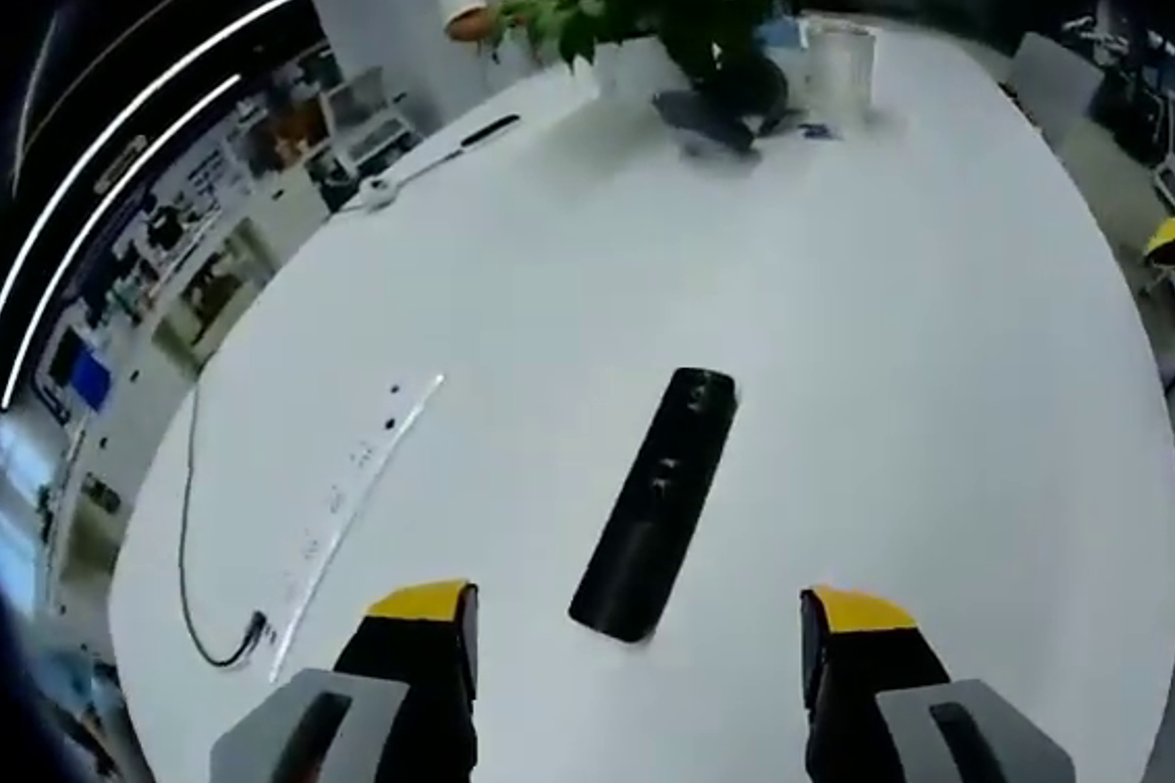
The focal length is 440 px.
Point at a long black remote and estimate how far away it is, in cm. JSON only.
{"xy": [619, 599], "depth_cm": 18.4}
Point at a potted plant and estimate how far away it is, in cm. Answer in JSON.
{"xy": [611, 1], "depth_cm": 35.9}
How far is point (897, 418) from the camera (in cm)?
22.2
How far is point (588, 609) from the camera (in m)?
0.18
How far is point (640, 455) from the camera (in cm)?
23.2
